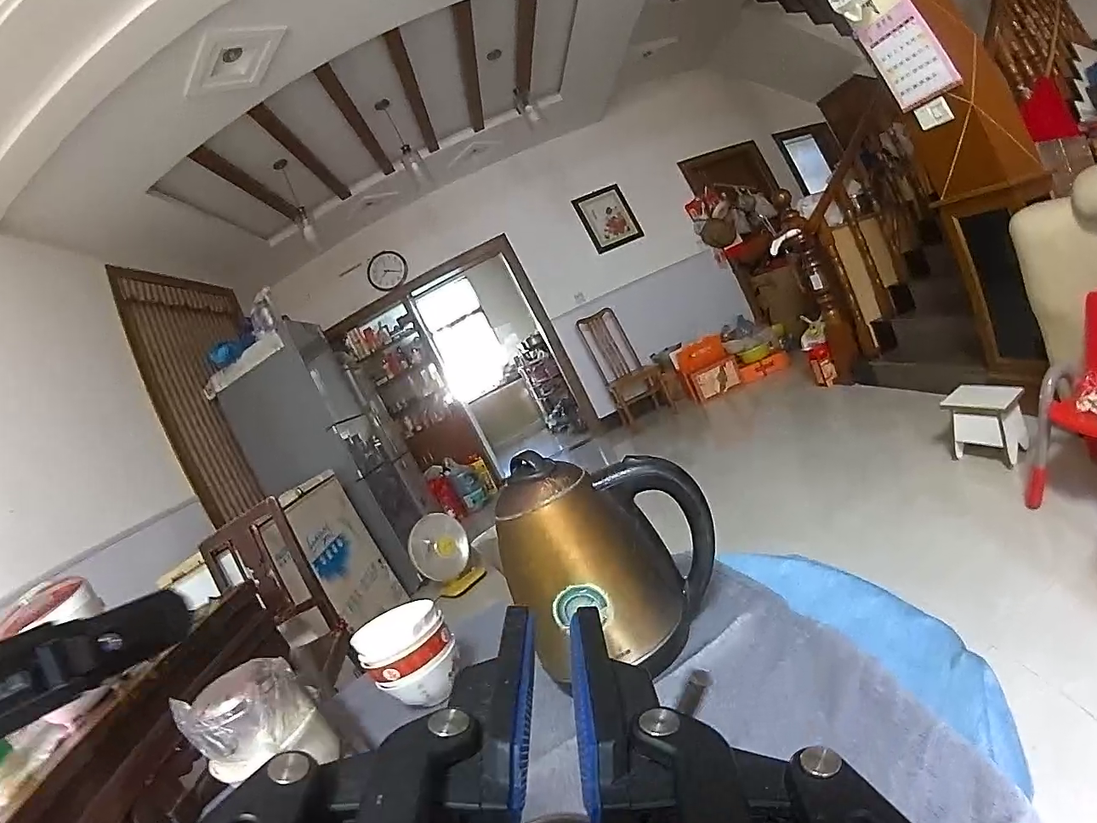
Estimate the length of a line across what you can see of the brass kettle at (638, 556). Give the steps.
Real size ≈ 20.2 cm
Edge pixels: (504, 572), (714, 548)
Size in the image = √((714 − 504)² + (572 − 548)²) = 211 px
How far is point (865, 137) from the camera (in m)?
2.280
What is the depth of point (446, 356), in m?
4.720
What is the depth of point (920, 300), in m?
2.229
